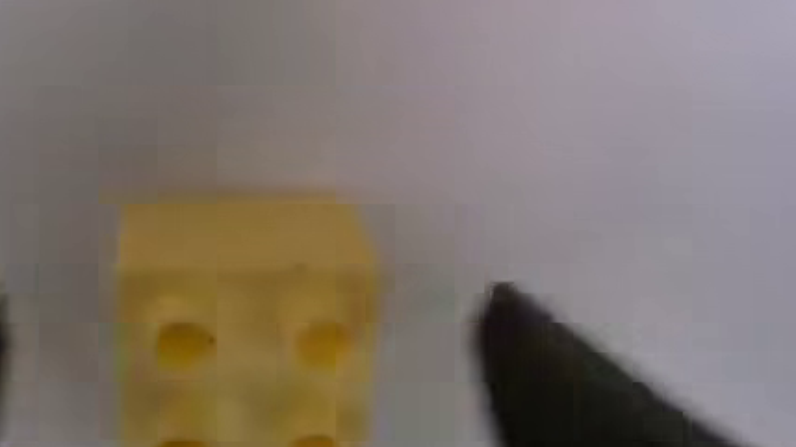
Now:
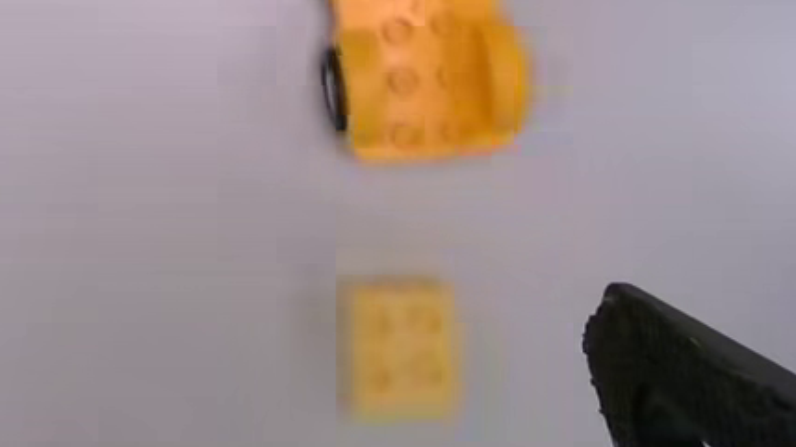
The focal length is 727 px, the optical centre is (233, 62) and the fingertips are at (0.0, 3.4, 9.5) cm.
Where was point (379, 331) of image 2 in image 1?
[172, 342]
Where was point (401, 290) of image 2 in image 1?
[259, 218]
